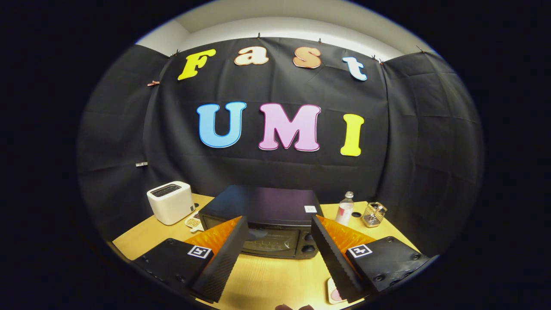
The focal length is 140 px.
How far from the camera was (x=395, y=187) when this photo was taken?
0.76m

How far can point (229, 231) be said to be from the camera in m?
0.10

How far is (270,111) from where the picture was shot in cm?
76.8

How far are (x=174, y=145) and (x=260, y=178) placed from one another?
629 millimetres

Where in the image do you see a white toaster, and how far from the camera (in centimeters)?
(170, 201), 40.3 centimeters

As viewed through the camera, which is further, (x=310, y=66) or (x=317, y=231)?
(x=310, y=66)

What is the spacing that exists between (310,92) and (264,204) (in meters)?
0.77

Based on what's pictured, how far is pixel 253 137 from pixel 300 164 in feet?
1.07

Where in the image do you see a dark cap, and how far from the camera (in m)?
(356, 214), 0.570 m

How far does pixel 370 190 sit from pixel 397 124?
0.62 meters

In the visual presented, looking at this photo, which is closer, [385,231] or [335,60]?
[385,231]

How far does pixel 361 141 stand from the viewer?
2.685 ft

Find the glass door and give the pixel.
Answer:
[269,243]

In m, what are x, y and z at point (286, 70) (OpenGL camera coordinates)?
(0.043, 0.660, -0.729)

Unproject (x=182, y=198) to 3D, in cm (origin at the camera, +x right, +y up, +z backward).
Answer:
(-40.7, -18.1, -47.1)

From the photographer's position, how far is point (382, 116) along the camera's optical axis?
79.9 centimetres

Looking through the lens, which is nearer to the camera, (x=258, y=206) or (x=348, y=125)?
(x=258, y=206)

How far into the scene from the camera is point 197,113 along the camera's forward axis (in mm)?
744

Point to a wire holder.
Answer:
(373, 214)

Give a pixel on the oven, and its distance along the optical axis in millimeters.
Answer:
[262, 219], 293 millimeters

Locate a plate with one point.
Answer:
(333,292)

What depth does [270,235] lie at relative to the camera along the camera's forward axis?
0.956 feet

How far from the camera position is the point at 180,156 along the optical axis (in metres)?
0.75
